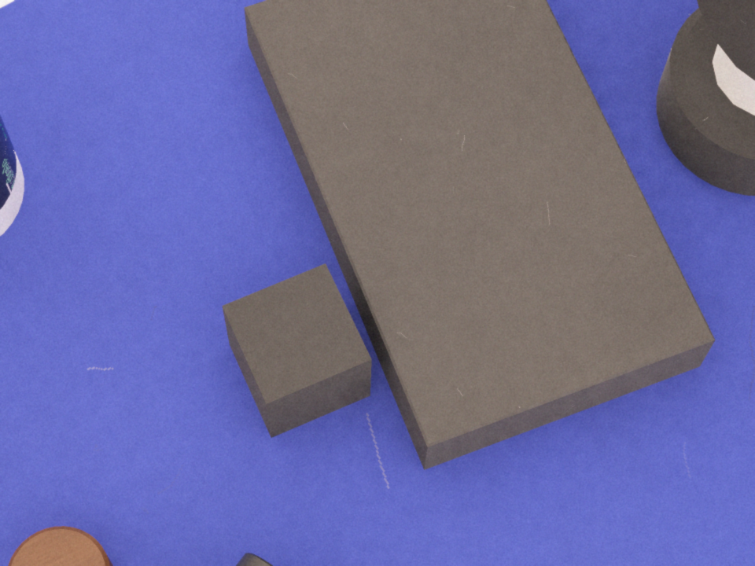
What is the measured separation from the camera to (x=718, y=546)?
54.8cm

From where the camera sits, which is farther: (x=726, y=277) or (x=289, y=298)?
(x=726, y=277)

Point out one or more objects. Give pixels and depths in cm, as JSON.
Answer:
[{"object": "box", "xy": [476, 211], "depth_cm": 56.2}]

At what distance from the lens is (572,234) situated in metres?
0.56

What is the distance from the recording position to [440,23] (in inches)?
23.20

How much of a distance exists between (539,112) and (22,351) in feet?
0.64

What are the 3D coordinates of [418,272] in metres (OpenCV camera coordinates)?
(0.014, -0.004, 0.553)

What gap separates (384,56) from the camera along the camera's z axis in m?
0.58

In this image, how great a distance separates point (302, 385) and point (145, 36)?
16.5 centimetres

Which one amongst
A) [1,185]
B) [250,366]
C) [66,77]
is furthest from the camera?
[66,77]

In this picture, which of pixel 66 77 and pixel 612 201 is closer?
pixel 612 201

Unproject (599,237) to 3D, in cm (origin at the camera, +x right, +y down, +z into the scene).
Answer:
(7.4, -1.5, 55.9)

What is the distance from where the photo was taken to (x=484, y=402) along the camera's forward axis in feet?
1.76

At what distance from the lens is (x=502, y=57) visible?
1.918ft

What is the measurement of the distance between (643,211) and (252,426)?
0.492 feet

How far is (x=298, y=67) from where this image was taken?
58.2 centimetres

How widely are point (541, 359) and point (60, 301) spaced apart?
0.550 ft

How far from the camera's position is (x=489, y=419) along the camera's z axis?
0.53 metres
